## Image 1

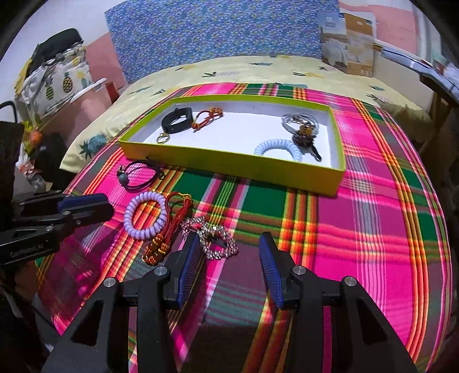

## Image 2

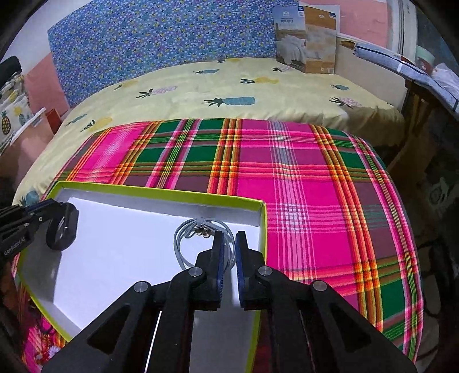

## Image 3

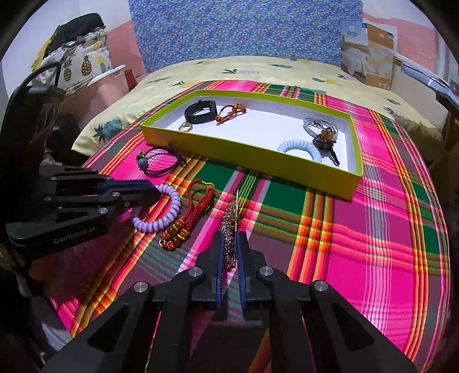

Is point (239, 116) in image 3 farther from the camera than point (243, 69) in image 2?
No.

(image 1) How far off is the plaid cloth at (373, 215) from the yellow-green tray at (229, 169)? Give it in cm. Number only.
15.2

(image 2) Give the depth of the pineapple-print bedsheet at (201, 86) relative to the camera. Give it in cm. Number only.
66.3

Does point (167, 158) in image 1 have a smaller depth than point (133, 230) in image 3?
No.

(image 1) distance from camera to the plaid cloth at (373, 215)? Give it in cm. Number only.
12.7

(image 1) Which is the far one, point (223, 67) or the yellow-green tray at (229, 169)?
point (223, 67)

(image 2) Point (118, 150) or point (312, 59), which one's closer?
point (118, 150)

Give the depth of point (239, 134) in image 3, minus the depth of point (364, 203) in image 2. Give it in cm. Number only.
7.3

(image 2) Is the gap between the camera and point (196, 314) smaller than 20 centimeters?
Yes.

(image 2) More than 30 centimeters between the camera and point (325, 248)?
No.

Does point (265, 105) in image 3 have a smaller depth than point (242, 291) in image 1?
No.

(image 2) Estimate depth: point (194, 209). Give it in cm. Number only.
14.6

